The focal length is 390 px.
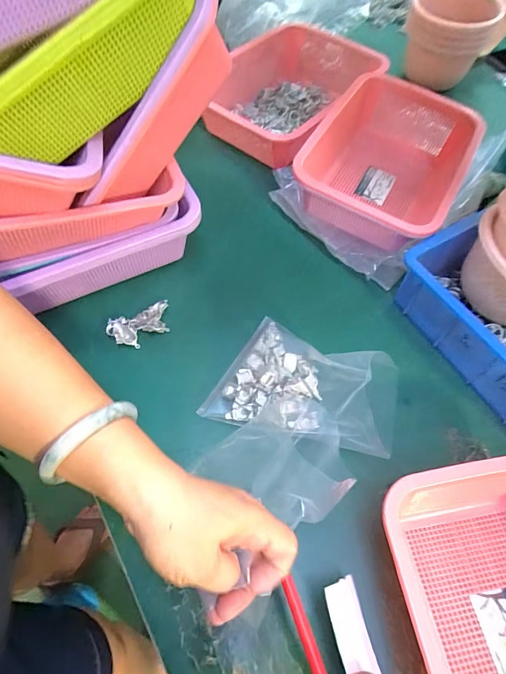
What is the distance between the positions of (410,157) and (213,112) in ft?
1.063

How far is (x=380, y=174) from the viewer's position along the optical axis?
57.4 centimetres

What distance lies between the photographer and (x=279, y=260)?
55.1 cm

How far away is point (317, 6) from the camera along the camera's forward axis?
81.3 centimetres

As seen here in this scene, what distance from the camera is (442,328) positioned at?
1.476 ft

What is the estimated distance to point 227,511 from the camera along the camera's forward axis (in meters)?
0.234

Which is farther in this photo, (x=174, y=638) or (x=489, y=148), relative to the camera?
(x=489, y=148)

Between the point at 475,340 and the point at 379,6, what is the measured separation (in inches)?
38.71

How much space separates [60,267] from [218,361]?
0.670 feet

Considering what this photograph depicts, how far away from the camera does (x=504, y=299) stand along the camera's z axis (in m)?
0.429

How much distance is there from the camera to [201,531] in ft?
0.732

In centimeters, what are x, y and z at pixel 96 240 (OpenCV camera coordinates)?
(-17.6, -10.9, 43.8)

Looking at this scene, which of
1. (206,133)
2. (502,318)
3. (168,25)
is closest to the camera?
(168,25)

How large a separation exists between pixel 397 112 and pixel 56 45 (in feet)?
1.665

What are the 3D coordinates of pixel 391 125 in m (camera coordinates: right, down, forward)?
(0.224, -0.341, 0.625)

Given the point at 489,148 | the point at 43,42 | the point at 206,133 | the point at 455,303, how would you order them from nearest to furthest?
the point at 43,42
the point at 455,303
the point at 489,148
the point at 206,133

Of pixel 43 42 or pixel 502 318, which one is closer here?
pixel 43 42

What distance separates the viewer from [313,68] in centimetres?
78.4

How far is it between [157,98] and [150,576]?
44.3cm

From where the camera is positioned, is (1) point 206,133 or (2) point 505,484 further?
(1) point 206,133

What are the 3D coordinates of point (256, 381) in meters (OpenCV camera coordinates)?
(0.004, 0.050, 0.433)

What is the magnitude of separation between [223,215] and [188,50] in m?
0.286

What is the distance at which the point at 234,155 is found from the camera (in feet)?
2.181
